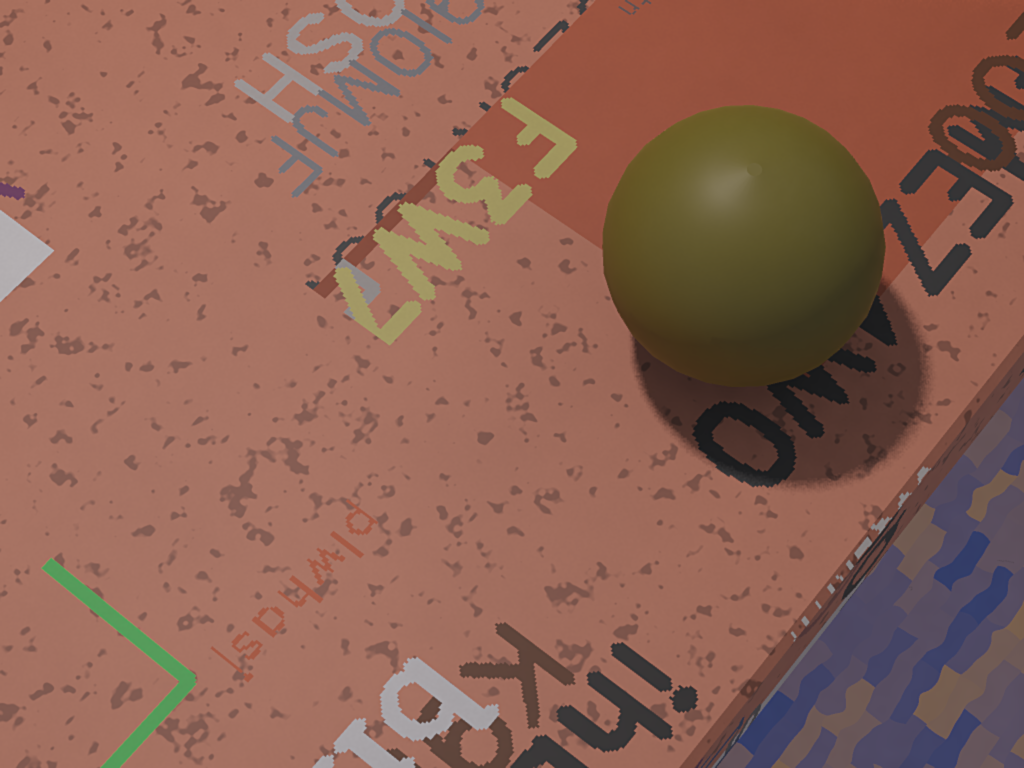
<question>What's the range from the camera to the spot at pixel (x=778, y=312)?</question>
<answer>Around 15.8 inches.</answer>
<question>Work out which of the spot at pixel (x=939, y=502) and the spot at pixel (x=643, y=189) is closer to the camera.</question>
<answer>Looks like the spot at pixel (x=643, y=189).</answer>
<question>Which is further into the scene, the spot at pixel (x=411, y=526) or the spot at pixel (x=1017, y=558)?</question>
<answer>the spot at pixel (x=1017, y=558)</answer>
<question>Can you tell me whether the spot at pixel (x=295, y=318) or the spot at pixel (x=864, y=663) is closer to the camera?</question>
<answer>Closer: the spot at pixel (x=295, y=318)</answer>
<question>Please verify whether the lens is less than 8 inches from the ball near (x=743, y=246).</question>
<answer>no</answer>
